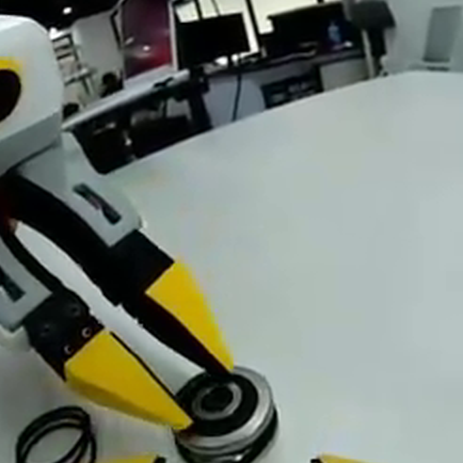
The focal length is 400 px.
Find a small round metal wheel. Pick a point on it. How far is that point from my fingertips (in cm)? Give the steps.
Where the fingertips would meet: pixel (248, 443), depth ≈ 12.5 cm
Small round metal wheel: pixel (230, 407), depth ≈ 14.3 cm
Ahead = object depth - fingertip depth = 14.3 - 12.5 = 1.8 cm
Right of the fingertips ≈ -0.6 cm
Down from the fingertips ≈ -0.7 cm
Total distance = sqrt(ahead^2 + right^2 + down^2) = sqrt(1.8^2 + (-0.6)^2 + (-0.7)^2) = 2.0 cm
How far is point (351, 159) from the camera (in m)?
0.411
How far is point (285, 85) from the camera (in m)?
2.067
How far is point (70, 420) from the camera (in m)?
0.179
